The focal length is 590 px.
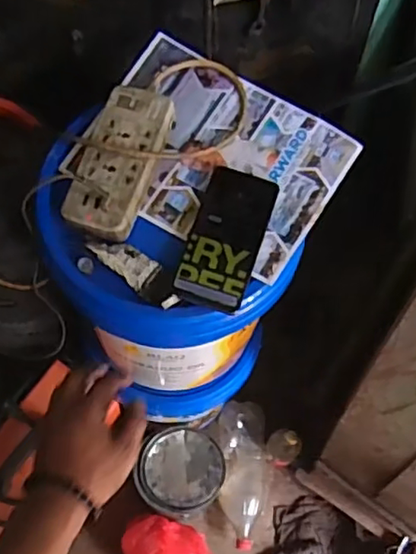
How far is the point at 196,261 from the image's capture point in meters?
0.64

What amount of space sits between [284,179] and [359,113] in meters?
0.79

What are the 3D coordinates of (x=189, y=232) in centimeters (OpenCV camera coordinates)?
(-2.2, -4.4, 66.5)

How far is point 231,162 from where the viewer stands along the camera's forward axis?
719 millimetres

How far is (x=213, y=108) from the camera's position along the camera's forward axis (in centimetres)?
75.8

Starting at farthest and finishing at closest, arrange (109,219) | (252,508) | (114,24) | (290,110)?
(252,508), (114,24), (290,110), (109,219)

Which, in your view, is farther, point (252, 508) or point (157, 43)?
point (252, 508)

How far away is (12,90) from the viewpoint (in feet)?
3.19

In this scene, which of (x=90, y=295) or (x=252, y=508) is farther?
(x=252, y=508)

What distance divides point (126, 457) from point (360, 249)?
3.713 ft

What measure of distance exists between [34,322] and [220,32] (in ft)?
1.90

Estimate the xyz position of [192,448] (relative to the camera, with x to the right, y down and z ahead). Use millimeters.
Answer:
(-31, 329, 1091)

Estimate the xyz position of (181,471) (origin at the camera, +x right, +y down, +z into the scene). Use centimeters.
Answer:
(-5.1, 37.0, 107.7)

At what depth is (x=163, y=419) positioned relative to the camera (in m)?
1.10

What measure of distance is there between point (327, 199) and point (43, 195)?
0.32 meters

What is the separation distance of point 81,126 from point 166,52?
5.77 inches

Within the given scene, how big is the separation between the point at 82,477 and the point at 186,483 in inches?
26.47

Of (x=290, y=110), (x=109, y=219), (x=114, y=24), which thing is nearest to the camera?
(x=109, y=219)

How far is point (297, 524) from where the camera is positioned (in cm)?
123.9

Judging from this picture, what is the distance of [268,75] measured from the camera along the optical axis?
1054 mm

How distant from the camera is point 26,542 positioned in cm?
39.9

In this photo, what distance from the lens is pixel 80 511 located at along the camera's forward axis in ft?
1.43

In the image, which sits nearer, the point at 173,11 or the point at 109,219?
the point at 109,219
